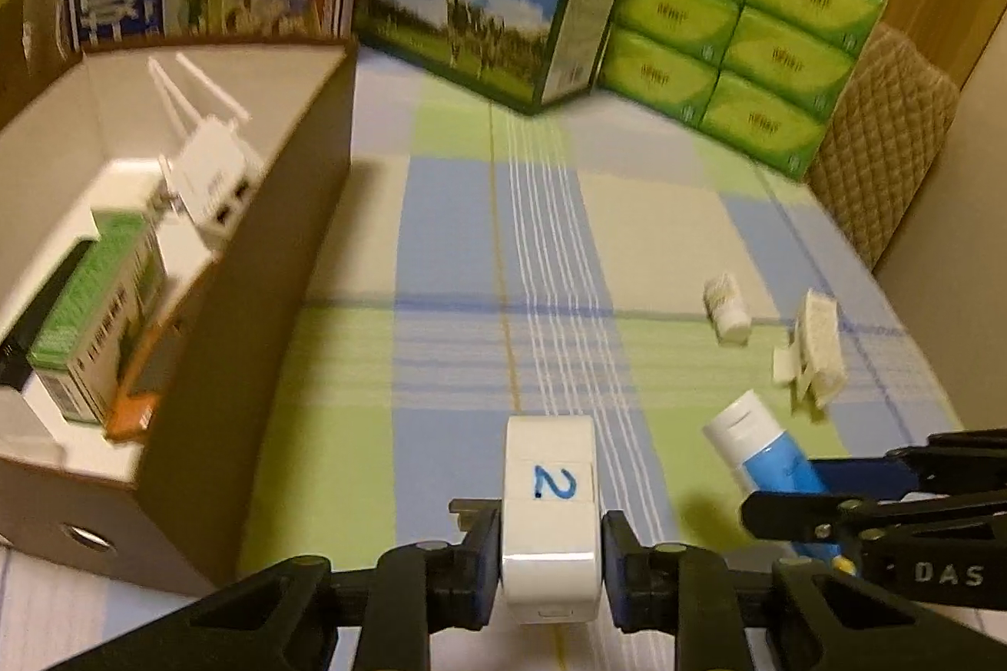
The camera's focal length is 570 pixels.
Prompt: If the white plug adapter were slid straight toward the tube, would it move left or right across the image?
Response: right

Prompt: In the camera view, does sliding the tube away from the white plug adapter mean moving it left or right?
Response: right

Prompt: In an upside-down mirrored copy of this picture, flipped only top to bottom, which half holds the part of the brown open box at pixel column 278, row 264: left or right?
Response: left

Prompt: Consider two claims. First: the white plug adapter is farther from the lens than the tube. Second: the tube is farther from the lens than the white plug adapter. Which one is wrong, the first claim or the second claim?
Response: the first claim

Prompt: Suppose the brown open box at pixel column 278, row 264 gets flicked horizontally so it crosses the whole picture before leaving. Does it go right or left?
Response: right

